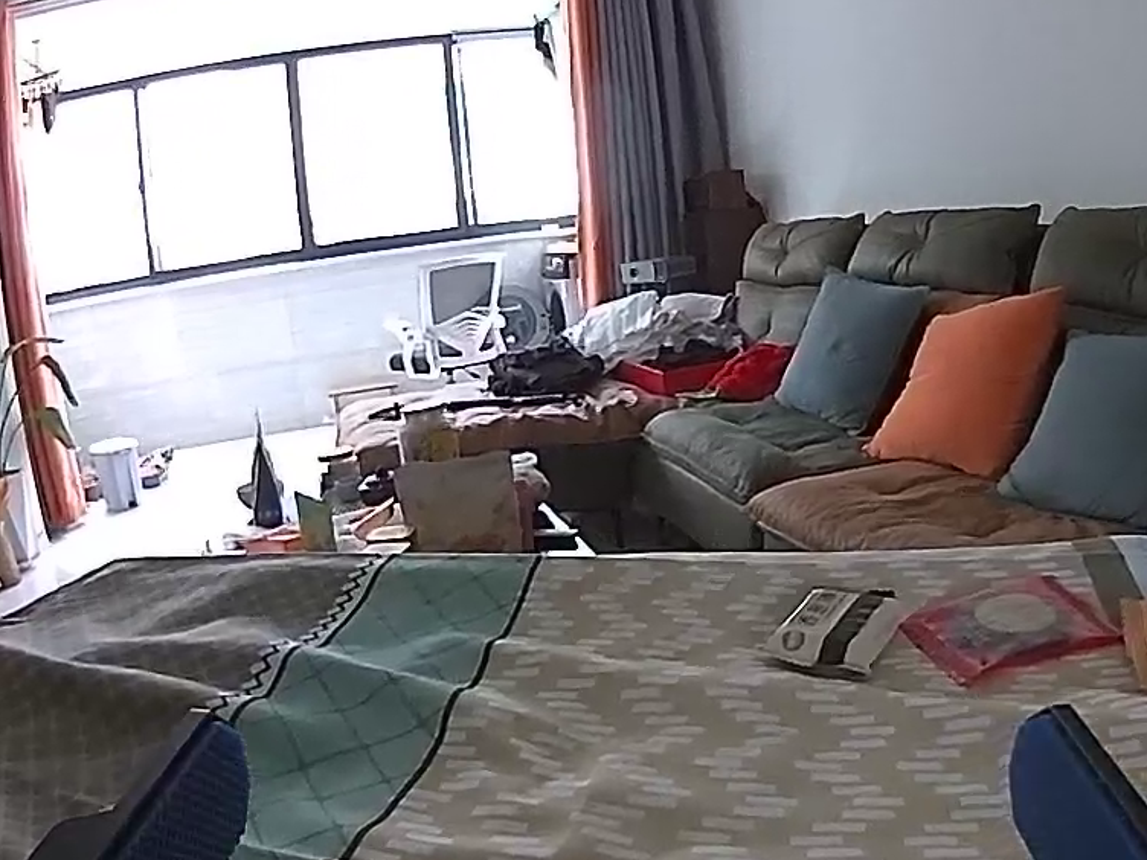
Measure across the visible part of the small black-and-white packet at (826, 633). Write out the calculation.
Real size ≈ 5.1 cm
Endpoints: (774, 633), (896, 633)
Apparent size = 896 − 774 = 122 px
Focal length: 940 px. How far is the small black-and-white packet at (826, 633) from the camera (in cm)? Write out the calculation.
Distance = focal length × real size / apparent size = 940 × 5.1 / 122 = 39.3 cm
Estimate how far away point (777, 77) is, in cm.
329.2
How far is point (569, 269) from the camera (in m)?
4.693
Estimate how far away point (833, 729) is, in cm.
31.3
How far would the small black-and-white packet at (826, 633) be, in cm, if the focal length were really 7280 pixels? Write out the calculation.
Distance = focal length × real size / apparent size = 7280 × 5.1 / 122 = 304.3 cm
